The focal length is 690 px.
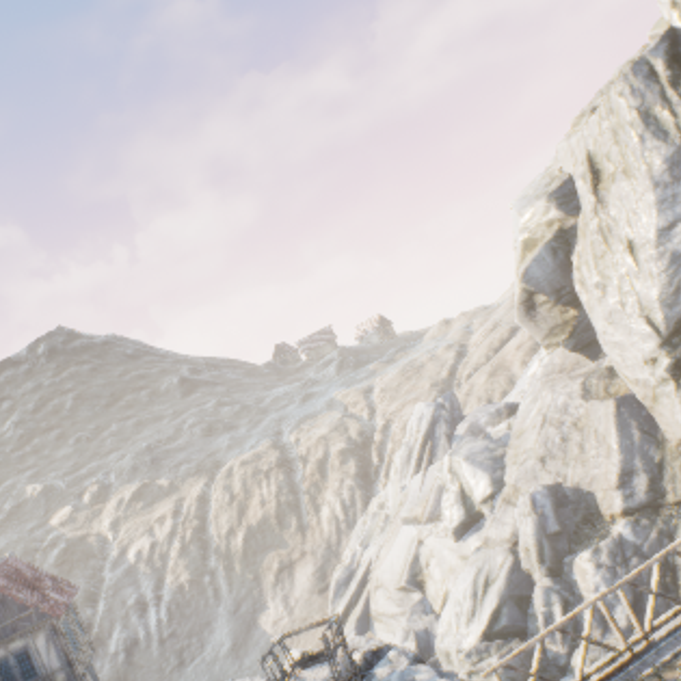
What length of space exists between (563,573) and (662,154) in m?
17.9

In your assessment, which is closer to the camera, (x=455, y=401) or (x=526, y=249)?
(x=526, y=249)

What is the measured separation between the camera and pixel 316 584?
166ft

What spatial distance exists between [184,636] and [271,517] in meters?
13.4

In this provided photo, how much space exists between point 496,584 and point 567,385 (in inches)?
417

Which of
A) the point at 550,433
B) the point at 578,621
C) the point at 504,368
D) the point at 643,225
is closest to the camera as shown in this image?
the point at 643,225

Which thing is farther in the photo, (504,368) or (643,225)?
(504,368)

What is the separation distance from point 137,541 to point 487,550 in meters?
39.3

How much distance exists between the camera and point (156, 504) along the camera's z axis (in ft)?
235

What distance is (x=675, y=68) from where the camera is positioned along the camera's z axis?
93.1 ft

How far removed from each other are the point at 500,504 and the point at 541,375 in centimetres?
800

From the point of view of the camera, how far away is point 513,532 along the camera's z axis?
1427 inches

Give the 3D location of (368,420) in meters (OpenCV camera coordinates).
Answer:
(2.26, 8.34, 71.03)

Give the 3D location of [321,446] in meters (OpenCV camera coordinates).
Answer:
(-2.34, 10.51, 67.31)

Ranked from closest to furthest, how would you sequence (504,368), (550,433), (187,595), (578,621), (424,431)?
(578,621)
(550,433)
(424,431)
(187,595)
(504,368)

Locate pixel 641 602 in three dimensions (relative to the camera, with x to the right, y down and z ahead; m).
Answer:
(11.55, 10.54, 29.46)

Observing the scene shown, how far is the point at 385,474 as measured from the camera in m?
57.6

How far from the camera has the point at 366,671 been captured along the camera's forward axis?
16.7 m

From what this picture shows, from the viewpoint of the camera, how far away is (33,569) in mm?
31595

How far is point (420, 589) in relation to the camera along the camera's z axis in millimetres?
40963

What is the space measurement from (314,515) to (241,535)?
683 centimetres

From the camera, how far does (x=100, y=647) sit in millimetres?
50032

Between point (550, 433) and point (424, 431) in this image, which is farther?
point (424, 431)
